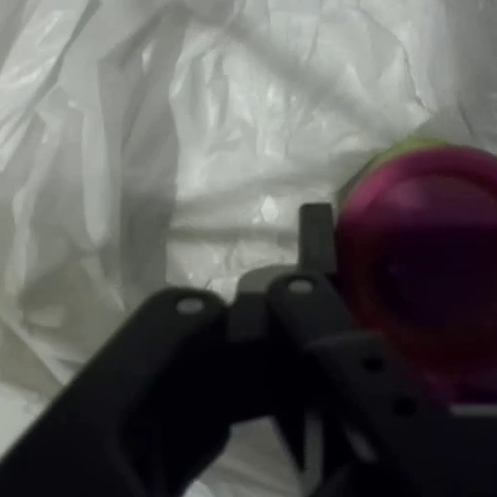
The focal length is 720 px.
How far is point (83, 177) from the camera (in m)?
0.185
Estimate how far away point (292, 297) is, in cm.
12.1
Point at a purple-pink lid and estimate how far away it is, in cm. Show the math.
Pixel: (445, 217)
Endpoints: (446, 146), (446, 375)
Size in the image = 375 - 146 = 229 px
Actual size ≈ 5.1 cm
Distance from the camera = focal length * actual size / size in the image = 720 * 5.1 / 229 = 16.0 cm
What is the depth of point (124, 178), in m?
0.197
